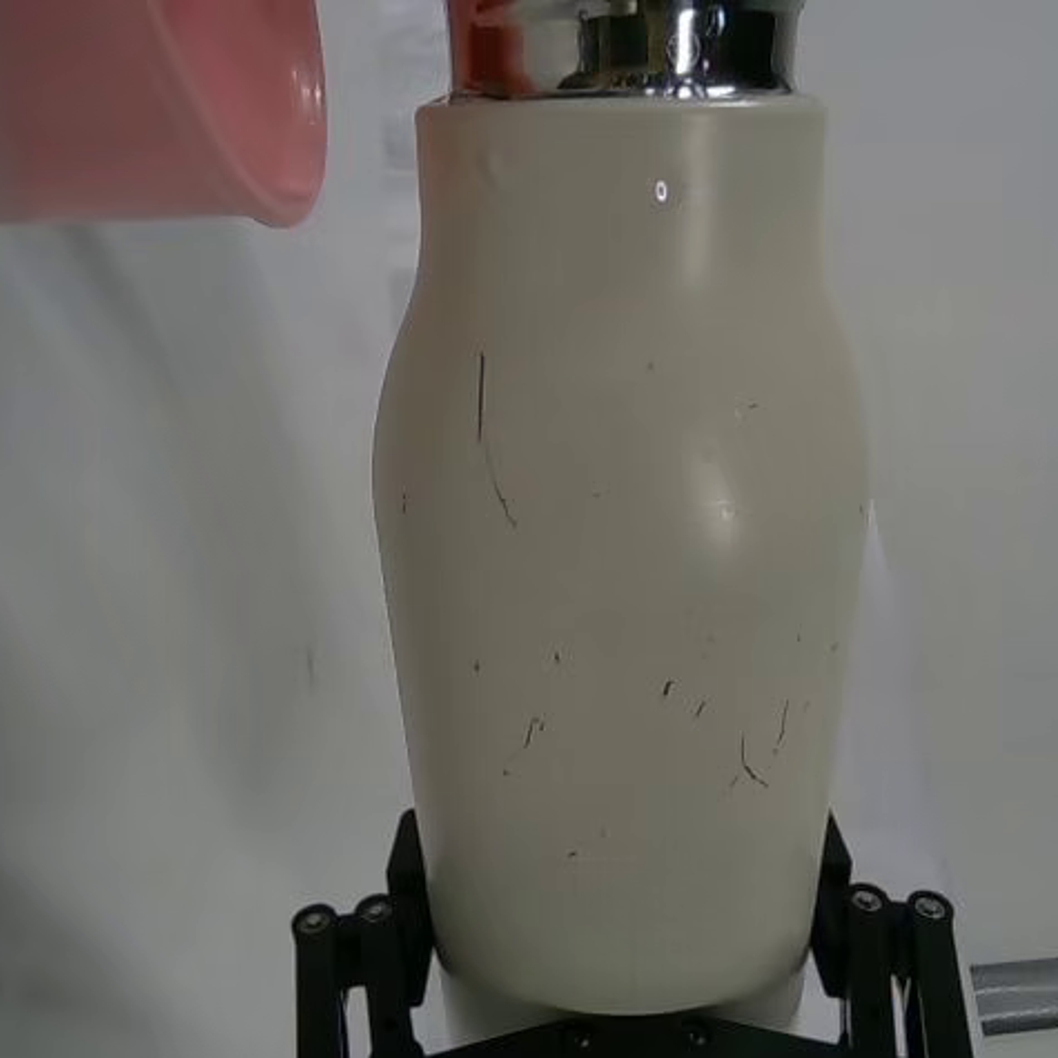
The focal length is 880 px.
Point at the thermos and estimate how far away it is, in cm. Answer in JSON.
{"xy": [620, 560], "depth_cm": 10.2}
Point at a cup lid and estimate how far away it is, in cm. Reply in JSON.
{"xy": [87, 114], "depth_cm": 7.9}
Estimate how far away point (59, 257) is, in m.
0.209
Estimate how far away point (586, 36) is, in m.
0.089
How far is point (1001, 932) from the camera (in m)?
0.678
